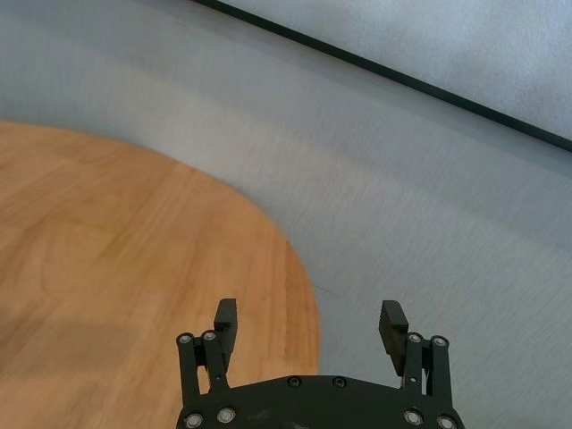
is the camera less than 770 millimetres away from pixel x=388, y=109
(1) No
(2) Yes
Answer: 2
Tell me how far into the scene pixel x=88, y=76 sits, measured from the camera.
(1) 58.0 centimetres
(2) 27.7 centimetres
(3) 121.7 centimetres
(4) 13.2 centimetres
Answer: 1
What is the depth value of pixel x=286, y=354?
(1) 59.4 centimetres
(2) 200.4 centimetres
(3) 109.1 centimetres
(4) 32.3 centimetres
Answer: 4
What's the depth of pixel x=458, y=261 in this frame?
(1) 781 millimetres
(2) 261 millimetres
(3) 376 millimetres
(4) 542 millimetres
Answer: 4
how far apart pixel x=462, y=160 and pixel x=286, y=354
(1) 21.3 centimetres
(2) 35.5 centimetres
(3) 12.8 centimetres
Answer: 2
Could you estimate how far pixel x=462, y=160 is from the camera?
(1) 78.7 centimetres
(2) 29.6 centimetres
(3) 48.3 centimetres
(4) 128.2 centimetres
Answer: 3
